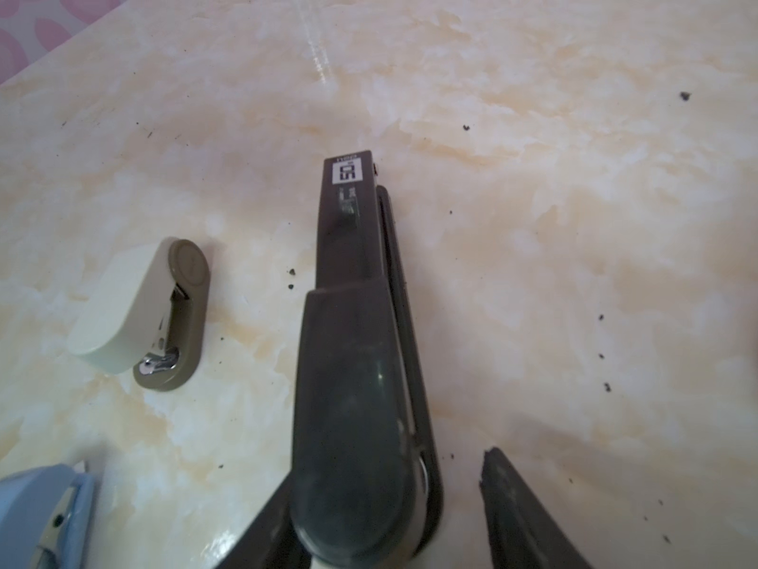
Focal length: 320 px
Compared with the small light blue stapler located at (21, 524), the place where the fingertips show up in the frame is higher.
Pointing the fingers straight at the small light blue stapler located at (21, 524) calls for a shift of 126 mm left and 28 mm down.
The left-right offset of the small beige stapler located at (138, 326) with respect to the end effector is 101 mm left.
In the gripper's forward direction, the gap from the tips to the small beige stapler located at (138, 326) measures 44 mm.
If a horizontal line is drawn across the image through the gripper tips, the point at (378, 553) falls below it.
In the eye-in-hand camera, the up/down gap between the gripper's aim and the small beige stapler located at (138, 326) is 17 mm up.
